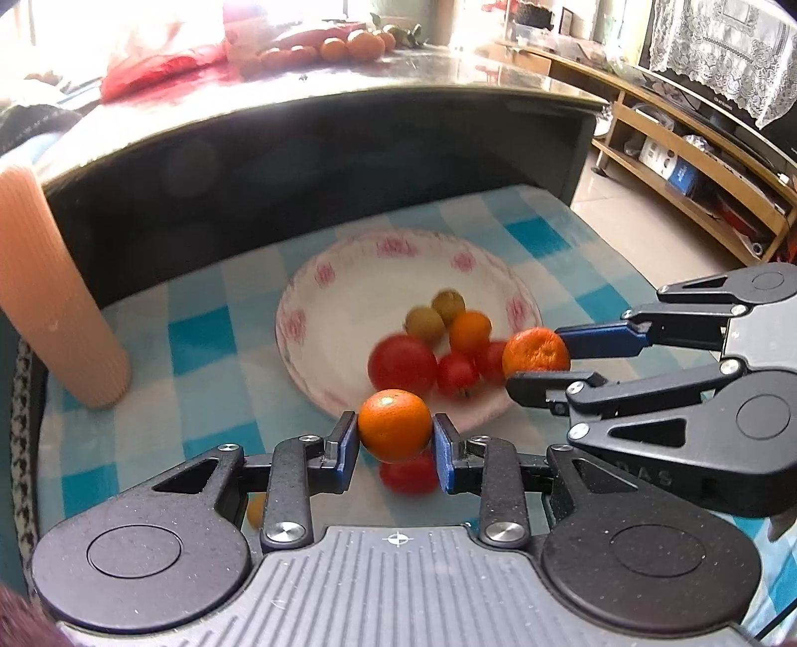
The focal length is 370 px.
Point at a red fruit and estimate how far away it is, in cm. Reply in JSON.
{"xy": [402, 362], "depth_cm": 21.6}
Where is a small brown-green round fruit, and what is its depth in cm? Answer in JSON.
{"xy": [424, 324], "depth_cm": 25.3}
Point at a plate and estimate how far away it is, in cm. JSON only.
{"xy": [352, 295], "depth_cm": 29.0}
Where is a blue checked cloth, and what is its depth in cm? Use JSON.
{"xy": [211, 382], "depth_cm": 24.5}
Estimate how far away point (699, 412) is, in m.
0.081
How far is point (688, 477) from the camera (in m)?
0.071
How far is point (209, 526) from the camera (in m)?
0.054
